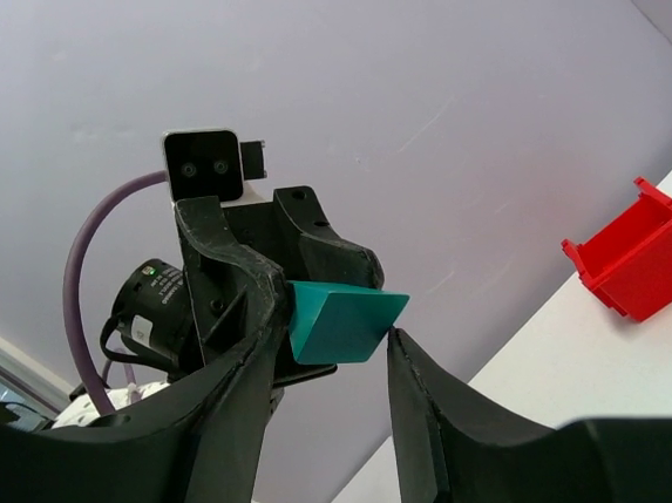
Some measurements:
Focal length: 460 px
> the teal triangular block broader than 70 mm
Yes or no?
No
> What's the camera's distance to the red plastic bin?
466 mm
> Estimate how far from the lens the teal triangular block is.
131 mm
